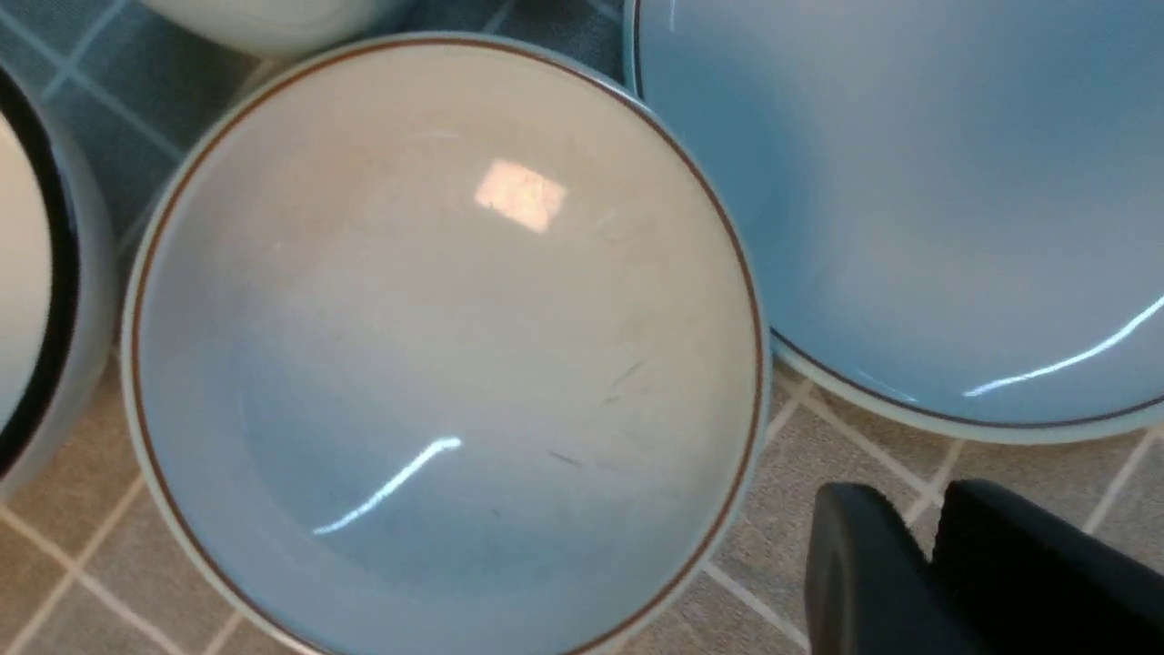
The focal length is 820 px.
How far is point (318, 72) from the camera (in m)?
0.17
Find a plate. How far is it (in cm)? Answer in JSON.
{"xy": [446, 347], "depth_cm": 20.4}
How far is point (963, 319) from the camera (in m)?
0.20
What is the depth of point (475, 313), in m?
0.20
